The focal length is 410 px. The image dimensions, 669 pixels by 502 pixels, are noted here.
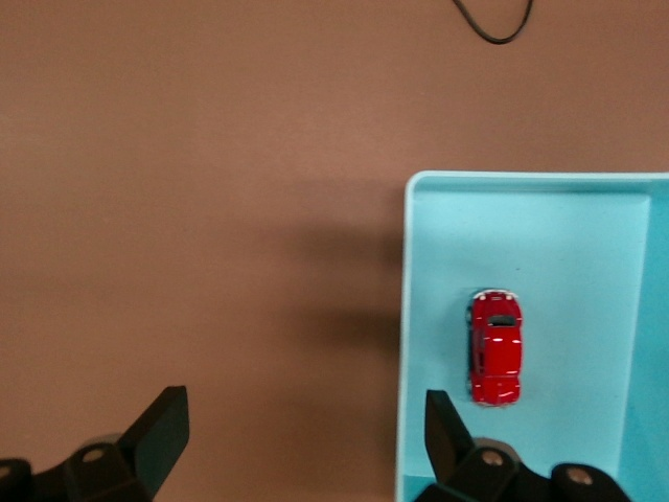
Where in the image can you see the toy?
[493, 347]

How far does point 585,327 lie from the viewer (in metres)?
0.39

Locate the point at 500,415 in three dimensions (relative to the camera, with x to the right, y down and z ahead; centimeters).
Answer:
(16.4, 16.4, 40.4)

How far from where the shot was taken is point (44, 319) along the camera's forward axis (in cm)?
42.5

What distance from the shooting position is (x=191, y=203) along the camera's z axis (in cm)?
39.5

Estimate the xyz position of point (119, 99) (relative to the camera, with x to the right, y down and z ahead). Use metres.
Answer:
(-0.209, -0.147, 0.385)

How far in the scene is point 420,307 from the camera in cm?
39.4

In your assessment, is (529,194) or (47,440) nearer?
(529,194)

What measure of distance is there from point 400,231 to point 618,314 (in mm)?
221

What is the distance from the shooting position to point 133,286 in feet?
1.35

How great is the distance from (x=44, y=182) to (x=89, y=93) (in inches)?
3.97

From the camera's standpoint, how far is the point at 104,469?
0.10 meters

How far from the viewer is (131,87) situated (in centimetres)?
38.2

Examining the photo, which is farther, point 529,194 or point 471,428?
point 471,428

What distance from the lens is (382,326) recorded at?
40.0 cm

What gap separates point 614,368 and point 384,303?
0.759 feet

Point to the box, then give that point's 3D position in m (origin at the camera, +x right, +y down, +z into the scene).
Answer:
(523, 179), at (0.133, -0.052, 0.288)

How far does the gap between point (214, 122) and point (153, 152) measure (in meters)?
0.07

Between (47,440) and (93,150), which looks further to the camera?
(47,440)
